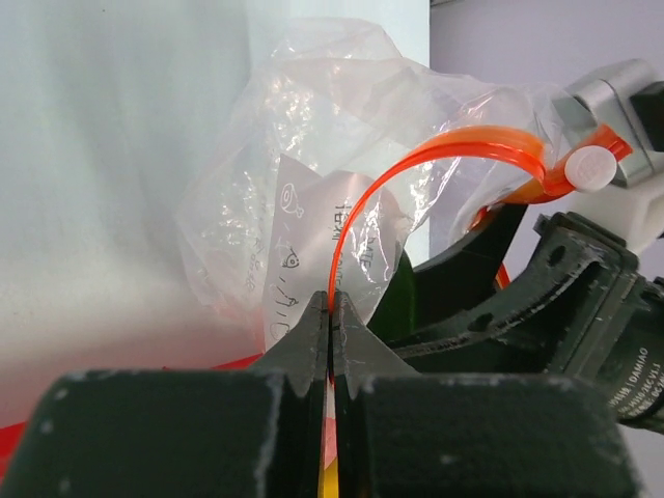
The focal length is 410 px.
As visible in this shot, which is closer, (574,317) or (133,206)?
(574,317)

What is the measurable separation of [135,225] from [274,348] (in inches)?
7.24

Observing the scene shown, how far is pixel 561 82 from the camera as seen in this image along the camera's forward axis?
58.6cm

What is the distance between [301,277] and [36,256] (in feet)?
0.48

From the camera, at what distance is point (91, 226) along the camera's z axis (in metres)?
0.23

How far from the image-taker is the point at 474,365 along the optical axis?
159mm

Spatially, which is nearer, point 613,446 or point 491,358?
point 613,446

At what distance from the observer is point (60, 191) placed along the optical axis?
214 mm

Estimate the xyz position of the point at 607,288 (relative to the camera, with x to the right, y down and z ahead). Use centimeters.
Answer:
(9.9, 1.3, 14.3)

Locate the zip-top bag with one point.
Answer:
(311, 135)

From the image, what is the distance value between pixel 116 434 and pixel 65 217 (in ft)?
0.73

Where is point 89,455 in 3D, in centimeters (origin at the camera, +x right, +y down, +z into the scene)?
(-1.9, 1.6, 3.2)

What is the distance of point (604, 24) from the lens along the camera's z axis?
1.797 feet

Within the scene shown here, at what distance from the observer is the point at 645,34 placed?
0.53 meters

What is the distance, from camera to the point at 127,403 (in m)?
0.04

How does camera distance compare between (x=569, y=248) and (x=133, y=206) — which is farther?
(x=133, y=206)

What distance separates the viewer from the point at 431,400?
35mm

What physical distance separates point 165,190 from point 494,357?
8.17 inches
